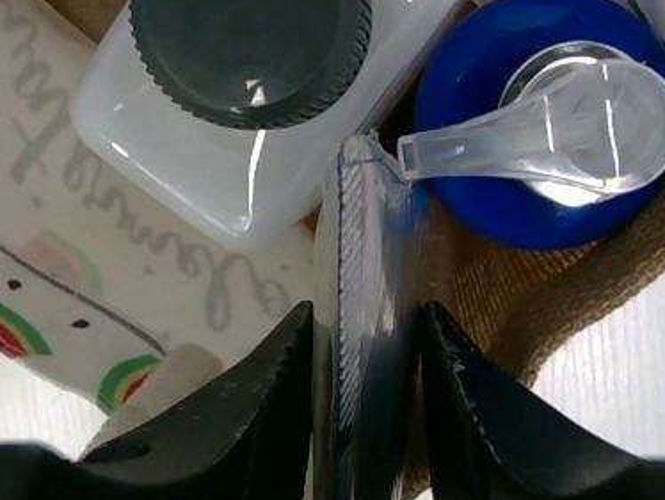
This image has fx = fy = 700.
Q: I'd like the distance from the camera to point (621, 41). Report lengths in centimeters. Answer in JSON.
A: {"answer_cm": 13.4}
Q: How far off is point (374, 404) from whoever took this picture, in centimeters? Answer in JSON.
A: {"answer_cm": 10.9}
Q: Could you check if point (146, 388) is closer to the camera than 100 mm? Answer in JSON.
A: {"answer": false}
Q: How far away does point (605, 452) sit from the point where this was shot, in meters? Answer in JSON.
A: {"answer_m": 0.074}
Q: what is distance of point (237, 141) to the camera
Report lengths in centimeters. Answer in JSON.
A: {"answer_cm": 11.9}
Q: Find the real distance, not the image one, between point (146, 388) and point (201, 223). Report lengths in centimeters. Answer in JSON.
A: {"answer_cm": 4.8}
